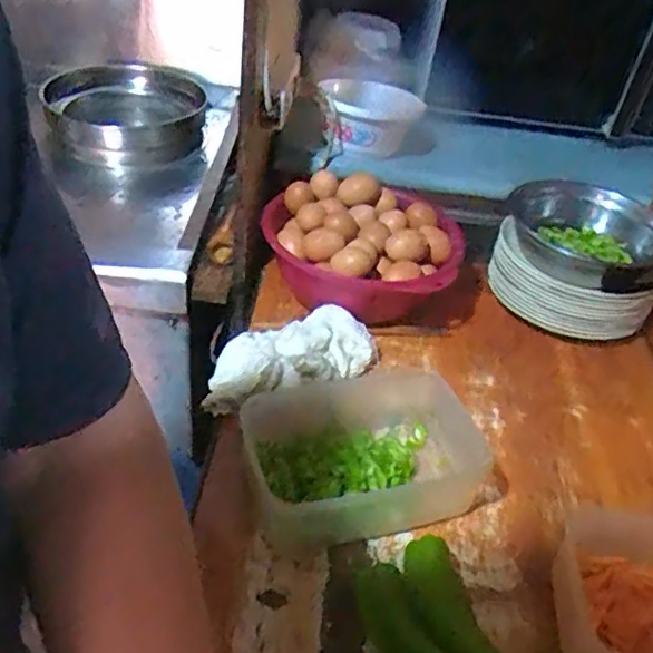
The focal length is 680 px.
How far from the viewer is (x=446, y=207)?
100.1cm

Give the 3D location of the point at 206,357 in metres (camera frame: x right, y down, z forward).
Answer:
(-0.179, 0.046, 1.018)

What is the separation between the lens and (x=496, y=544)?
0.649m

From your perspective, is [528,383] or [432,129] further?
[432,129]

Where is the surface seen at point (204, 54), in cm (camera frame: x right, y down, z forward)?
(-23.7, -52.9, 132.5)

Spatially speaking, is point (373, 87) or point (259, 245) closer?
point (259, 245)

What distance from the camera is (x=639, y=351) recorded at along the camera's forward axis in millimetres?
873

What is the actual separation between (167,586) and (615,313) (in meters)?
0.687

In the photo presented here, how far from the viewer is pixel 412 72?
1.169 m

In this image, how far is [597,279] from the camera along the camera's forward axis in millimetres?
849

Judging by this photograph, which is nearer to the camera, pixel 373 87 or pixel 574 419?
pixel 574 419

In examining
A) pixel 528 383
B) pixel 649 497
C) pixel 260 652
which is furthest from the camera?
pixel 528 383

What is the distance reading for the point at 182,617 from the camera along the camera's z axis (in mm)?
348

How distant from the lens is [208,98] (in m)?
1.349

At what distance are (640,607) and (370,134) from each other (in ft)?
2.249

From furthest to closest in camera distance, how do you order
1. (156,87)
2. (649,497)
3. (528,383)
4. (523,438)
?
(156,87) → (528,383) → (523,438) → (649,497)

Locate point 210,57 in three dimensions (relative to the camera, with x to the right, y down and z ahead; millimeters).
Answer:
(-226, -522, 1324)

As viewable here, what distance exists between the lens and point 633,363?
2.849ft

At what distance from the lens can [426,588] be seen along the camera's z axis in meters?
0.579

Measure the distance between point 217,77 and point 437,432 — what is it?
88.9 cm

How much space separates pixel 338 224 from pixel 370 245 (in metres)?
0.056

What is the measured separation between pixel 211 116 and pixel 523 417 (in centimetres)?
88.8

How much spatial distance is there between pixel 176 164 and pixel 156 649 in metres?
1.198
